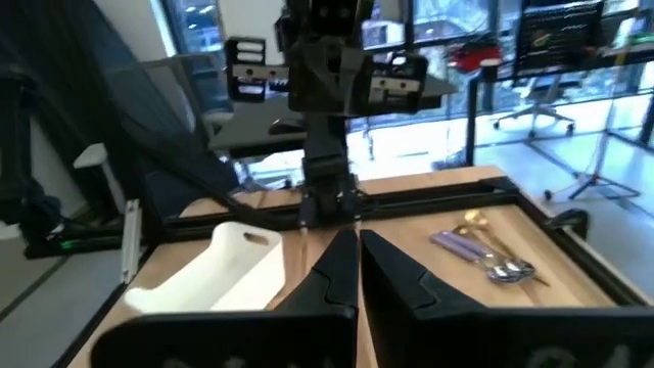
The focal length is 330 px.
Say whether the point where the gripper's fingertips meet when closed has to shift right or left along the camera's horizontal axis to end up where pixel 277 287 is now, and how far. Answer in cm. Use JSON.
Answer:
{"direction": "left", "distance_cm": 9.7}

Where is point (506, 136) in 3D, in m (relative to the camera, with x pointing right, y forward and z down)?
(1.664, 3.175, -0.455)

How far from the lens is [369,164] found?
2893 mm

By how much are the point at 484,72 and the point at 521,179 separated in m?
0.860

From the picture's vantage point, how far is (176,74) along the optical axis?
1.907m

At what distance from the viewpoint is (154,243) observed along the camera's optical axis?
0.672 m

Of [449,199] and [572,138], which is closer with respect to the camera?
[449,199]

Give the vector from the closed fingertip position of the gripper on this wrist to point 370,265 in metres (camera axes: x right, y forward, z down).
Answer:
(-0.001, -0.025, 0.002)

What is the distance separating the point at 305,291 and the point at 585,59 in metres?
2.536

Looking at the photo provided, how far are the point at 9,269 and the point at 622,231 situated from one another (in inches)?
146.27

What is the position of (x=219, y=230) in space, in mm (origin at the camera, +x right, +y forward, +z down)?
(-192, 554, 78)

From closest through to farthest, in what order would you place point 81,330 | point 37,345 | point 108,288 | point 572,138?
point 81,330 → point 108,288 → point 37,345 → point 572,138

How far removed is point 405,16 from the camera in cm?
103.2

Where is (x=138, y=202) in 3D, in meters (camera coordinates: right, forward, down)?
(-0.375, 0.632, 0.037)

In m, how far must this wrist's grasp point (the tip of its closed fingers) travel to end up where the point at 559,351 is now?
0.074

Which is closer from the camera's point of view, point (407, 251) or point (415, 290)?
point (415, 290)

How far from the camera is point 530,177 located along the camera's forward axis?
2418mm

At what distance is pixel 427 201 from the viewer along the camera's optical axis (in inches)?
26.63

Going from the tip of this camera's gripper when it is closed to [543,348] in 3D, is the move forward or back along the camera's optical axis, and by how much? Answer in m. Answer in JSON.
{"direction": "back", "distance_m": 0.073}

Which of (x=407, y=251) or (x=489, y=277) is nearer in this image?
(x=489, y=277)

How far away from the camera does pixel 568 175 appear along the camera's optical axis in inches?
93.40

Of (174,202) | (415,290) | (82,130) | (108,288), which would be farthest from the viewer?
(82,130)

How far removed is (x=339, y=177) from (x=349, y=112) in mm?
335

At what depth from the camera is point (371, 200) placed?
70.1 centimetres

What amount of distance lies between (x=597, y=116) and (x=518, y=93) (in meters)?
0.750

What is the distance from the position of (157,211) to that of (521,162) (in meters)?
2.746

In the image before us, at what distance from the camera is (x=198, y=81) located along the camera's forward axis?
1959 mm
